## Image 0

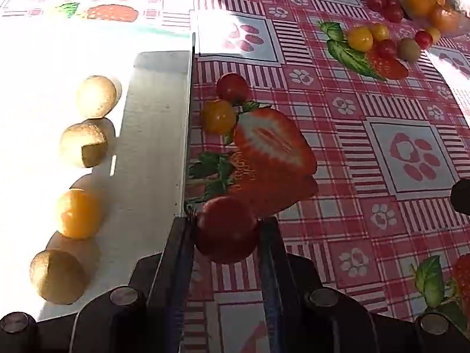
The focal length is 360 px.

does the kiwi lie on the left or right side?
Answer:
left
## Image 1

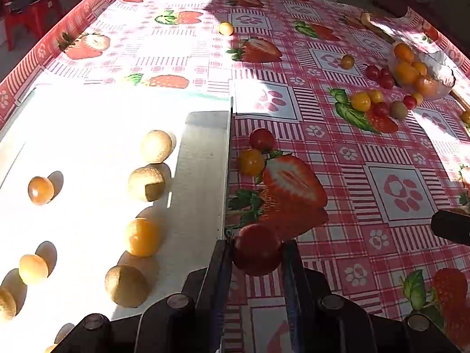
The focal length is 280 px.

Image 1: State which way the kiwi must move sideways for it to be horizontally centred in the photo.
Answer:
right
